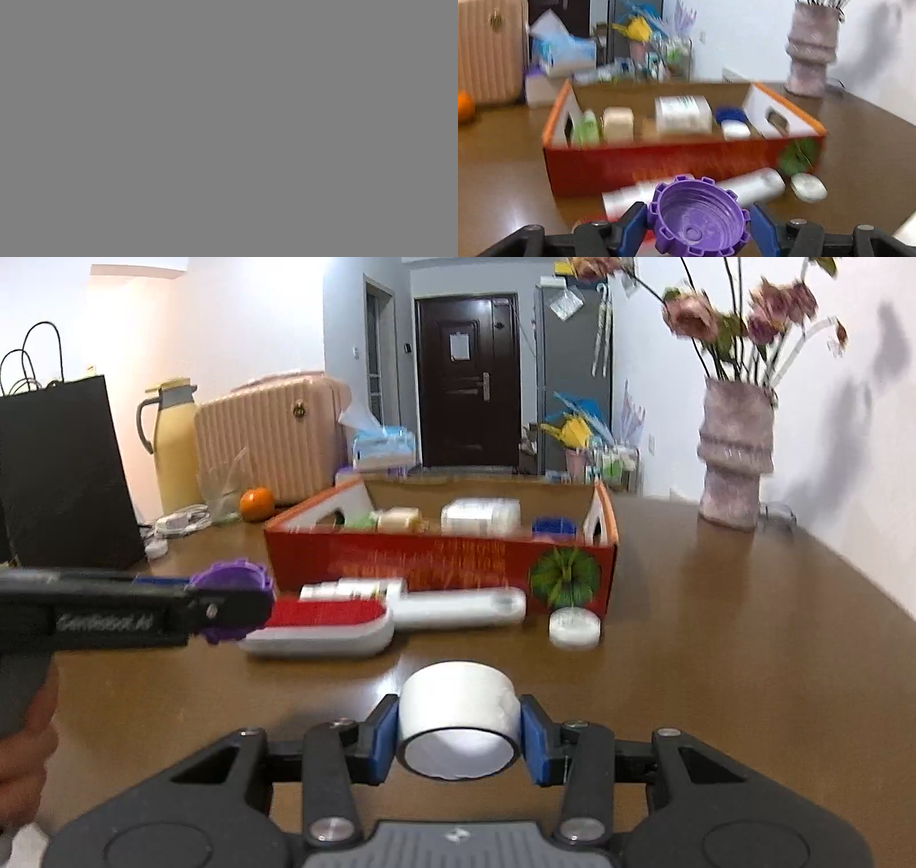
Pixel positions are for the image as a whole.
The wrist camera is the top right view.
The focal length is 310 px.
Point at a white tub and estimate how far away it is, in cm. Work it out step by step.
Location: (684, 115)
Endpoints: (655, 116), (711, 114)
Apparent span = sqrt((711 - 655)**2 + (116 - 114)**2) = 56 px
Real span ~ 8.5 cm
Depth = focal length * real span / apparent span = 310 * 8.5 / 56 = 47.1 cm
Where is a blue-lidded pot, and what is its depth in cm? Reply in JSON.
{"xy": [730, 114], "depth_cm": 51.9}
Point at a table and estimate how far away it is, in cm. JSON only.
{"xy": [475, 188], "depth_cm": 29.1}
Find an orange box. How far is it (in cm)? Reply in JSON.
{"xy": [661, 162], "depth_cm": 30.8}
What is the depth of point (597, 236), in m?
0.094
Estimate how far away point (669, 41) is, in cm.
208.5
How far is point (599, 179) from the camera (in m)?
0.297
